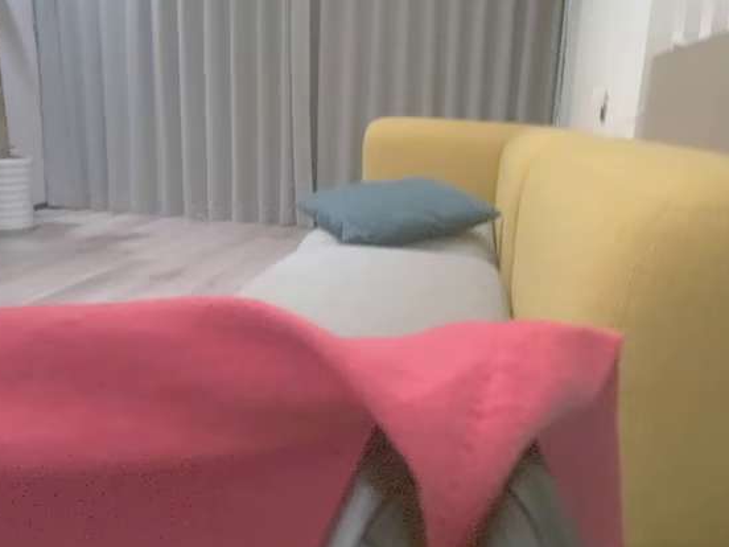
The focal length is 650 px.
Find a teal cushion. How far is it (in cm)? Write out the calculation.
Position in the image: (377, 212)
Edges: (313, 218), (490, 205)
Size in pixels = √((490 - 313)² + (218 - 205)²) = 177 px
Physical size ≈ 51.1 cm
Depth = focal length · physical size / size in pixels = 650 · 51.1 / 177 = 187.7 cm
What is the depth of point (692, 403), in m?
0.565
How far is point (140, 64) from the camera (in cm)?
372.7
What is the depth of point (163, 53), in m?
3.699
